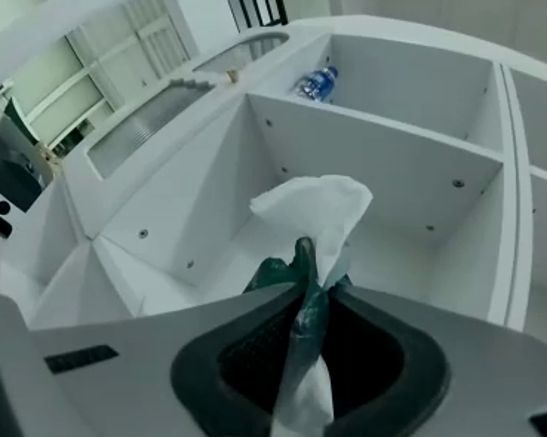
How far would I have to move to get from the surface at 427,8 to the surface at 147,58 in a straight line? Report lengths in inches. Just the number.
141.7
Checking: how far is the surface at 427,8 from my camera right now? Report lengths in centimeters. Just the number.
156.0
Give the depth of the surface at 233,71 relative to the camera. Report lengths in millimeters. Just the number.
334
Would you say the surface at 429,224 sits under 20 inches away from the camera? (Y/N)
Y.
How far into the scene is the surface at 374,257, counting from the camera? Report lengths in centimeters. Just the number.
38.8
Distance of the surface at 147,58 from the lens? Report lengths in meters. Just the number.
2.211
